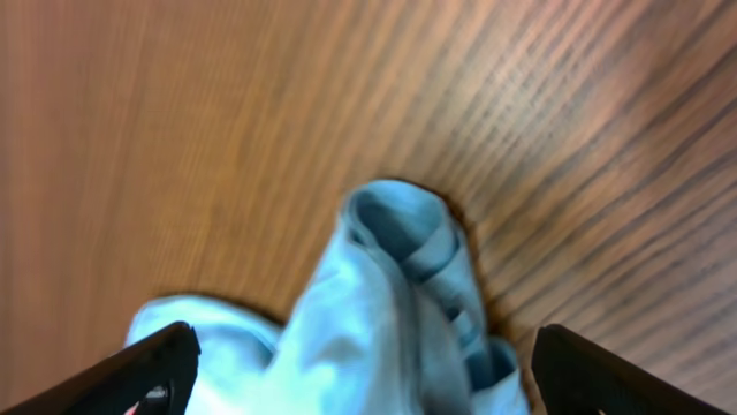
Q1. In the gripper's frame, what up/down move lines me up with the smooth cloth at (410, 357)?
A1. 3.1 cm down

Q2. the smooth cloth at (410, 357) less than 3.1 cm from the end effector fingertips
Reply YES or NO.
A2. NO

